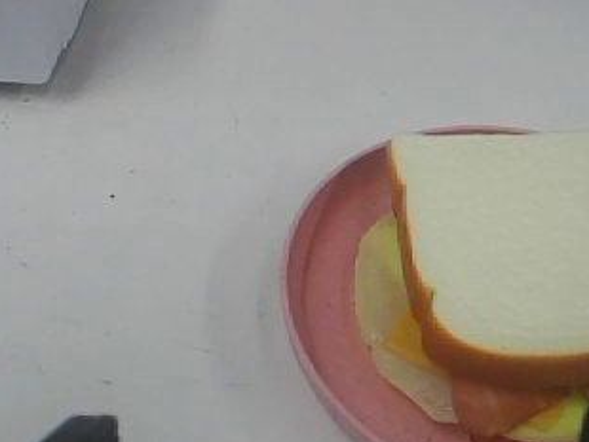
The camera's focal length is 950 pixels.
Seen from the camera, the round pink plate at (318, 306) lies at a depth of 43 centimetres.
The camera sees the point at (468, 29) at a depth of 59 centimetres.
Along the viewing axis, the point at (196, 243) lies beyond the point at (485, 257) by 9 centimetres.
